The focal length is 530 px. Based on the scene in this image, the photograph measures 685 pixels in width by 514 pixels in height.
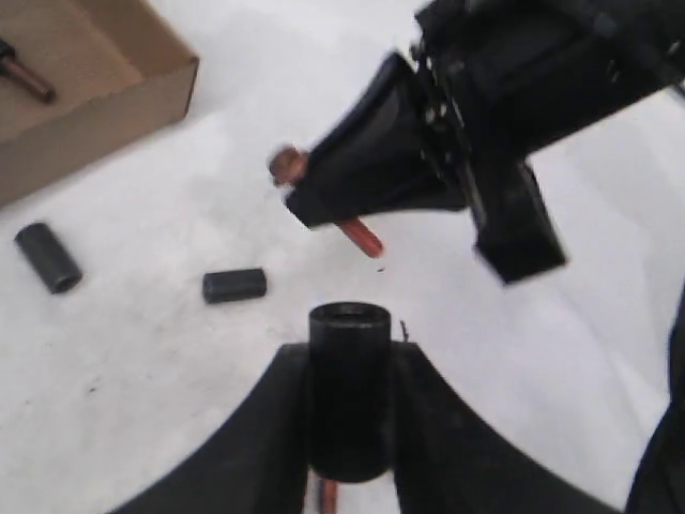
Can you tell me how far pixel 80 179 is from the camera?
1.002 feet

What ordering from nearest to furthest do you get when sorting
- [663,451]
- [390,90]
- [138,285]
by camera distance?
1. [390,90]
2. [138,285]
3. [663,451]

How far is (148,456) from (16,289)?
0.105 m

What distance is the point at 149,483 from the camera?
0.809 ft

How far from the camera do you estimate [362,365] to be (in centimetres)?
10.3

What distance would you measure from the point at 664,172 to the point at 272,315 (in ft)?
1.427

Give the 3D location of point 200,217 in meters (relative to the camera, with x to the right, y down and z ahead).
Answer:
(-0.088, -0.010, 0.325)

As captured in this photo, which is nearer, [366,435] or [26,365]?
[366,435]

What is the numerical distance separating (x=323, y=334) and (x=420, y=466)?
0.105 feet

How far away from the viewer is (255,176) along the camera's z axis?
0.356m

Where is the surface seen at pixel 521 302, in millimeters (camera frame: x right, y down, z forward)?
(134, 51, 399)

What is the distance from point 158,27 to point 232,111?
0.240ft

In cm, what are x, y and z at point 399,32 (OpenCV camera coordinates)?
(5.3, -18.8, 49.6)

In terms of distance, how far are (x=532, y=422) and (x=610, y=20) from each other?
0.270 m

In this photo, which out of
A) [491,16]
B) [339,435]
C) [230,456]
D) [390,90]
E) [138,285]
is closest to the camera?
[230,456]

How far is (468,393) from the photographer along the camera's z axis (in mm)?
340

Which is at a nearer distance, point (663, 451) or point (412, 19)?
point (663, 451)

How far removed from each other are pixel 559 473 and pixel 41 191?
13.82 inches

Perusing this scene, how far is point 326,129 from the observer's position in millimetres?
403

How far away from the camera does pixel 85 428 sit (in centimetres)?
24.7

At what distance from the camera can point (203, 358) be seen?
285mm

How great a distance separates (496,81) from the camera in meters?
0.178
